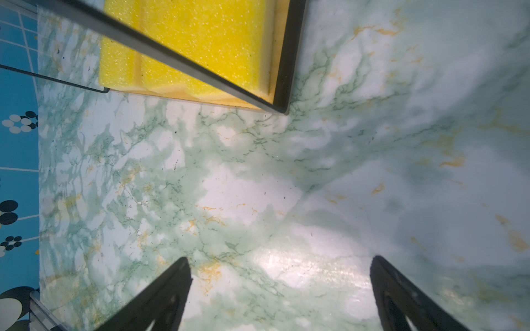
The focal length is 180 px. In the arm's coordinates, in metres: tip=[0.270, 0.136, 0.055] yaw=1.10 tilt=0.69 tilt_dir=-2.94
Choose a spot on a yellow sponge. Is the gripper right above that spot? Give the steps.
Yellow sponge: pixel (118, 58)
Going straight down, the gripper lands at: (306, 237)
Gap right in the picture ≈ -0.199 m
Gap up in the picture ≈ 0.161 m
Picture right, in the arm's axes = (cos(yaw), sin(yaw)) = (cos(1.10), sin(1.10)) = (0.454, 0.891)
Picture up, in the arm's axes = (-sin(yaw), cos(yaw)) = (-0.891, 0.454)
Move = gap right · picture right + gap up · picture up = -0.199 · (0.454, 0.891) + 0.161 · (-0.891, 0.454) = (-0.234, -0.104) m
Goal = tip + move = (0.270, 0.136) + (-0.234, -0.104) = (0.036, 0.032) m
Distance to move = √((-0.234)² + (-0.104)²) = 0.256 m
Lined up (within 0.02 m)? 0.256 ≥ 0.02, so no
